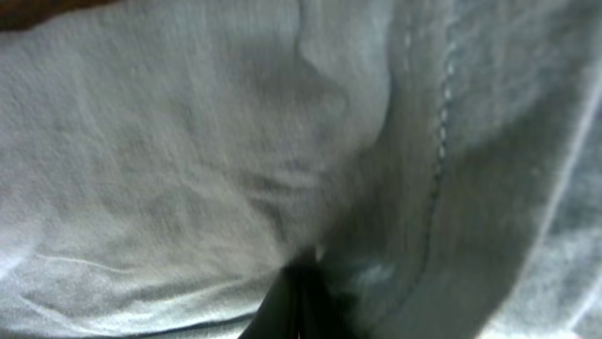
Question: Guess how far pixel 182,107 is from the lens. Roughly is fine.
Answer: About 0.07 m from the camera.

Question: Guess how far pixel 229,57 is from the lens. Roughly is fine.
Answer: About 0.06 m from the camera.

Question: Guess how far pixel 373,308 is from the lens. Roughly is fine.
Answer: About 0.09 m from the camera.

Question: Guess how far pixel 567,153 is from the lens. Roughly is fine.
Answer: About 0.06 m from the camera.

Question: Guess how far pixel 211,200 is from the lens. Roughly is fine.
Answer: About 0.08 m from the camera.

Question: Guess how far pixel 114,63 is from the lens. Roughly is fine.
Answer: About 0.06 m from the camera.

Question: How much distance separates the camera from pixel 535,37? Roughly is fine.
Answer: Somewhere near 0.06 m.

